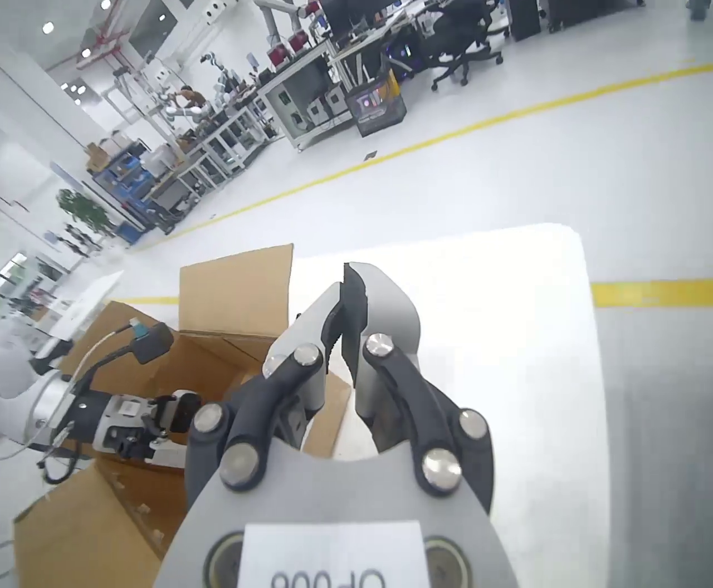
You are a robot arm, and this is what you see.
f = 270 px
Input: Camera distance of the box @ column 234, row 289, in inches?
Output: Approximately 15.6 inches.
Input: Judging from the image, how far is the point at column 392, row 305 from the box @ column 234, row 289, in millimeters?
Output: Approximately 348 millimeters.
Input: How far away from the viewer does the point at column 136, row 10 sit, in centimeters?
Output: Approximately 426.0 centimeters.
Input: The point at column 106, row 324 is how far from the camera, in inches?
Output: Approximately 16.8 inches.
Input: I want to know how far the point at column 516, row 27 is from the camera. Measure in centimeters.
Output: Approximately 244.6 centimeters.
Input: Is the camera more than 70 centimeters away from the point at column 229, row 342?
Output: No.
